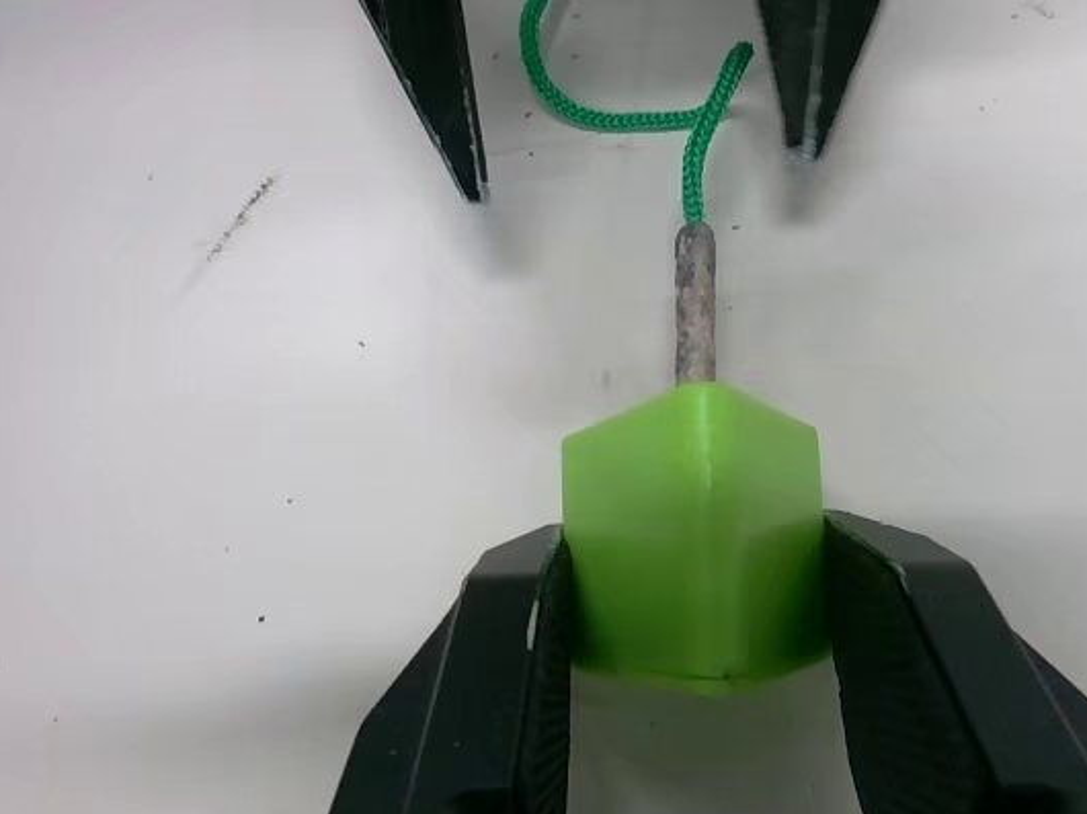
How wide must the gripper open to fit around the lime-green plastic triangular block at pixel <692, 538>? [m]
0.029 m, roughly.
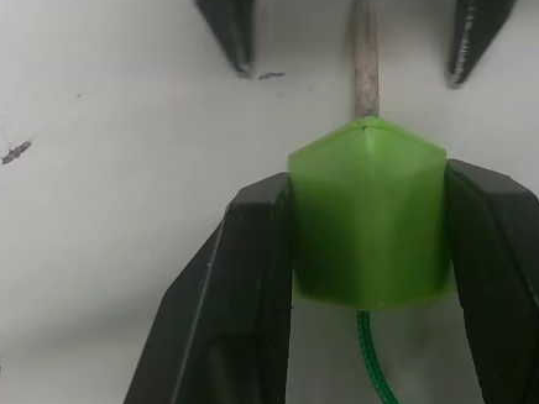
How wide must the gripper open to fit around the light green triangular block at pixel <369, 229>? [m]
0.027 m, roughly.
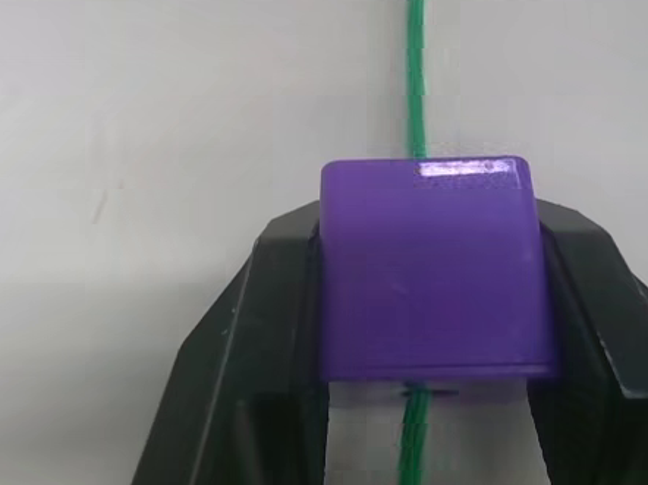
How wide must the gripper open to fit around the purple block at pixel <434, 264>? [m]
0.028 m, roughly.
